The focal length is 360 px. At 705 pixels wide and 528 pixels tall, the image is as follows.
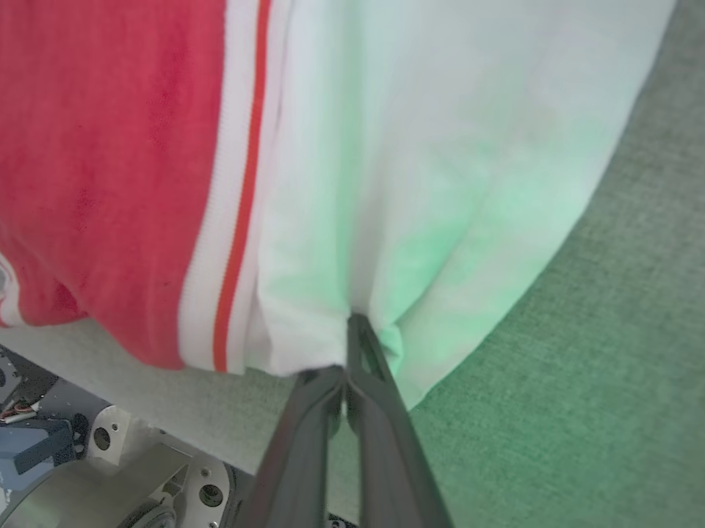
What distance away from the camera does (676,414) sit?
83 millimetres

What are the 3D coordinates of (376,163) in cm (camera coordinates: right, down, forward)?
(0.5, -2.2, 8.0)

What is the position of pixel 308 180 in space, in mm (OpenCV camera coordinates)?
(-10, -18, 80)

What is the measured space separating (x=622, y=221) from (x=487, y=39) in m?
0.046

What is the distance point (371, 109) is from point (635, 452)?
102 millimetres

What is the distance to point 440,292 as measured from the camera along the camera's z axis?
0.278 feet

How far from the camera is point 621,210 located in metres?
0.075

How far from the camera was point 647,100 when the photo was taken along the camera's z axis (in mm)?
69

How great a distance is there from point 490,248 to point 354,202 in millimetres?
31

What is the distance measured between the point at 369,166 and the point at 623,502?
105mm

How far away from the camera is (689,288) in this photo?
0.076 metres

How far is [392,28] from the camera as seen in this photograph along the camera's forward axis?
2.86 inches

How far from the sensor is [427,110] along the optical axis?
7.5cm

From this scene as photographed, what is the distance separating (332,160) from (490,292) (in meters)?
0.046

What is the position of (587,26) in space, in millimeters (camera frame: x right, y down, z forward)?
(43, -43, 66)

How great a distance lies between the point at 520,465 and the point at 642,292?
2.10 inches

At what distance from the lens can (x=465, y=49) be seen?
0.231 feet

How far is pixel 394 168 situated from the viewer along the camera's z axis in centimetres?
8.0
